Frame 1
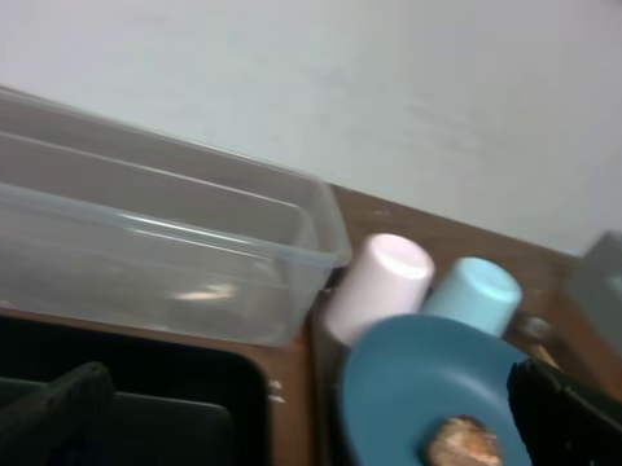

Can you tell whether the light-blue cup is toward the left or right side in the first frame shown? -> Right
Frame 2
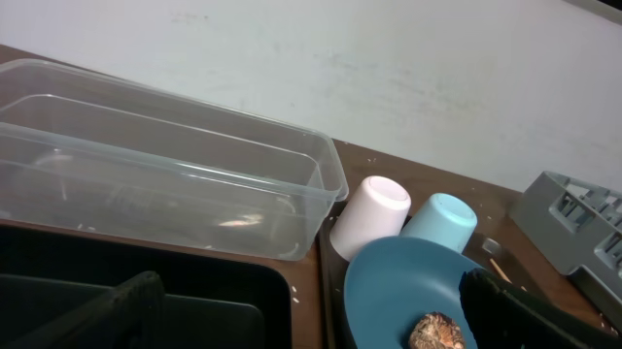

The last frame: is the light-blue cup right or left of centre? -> Right
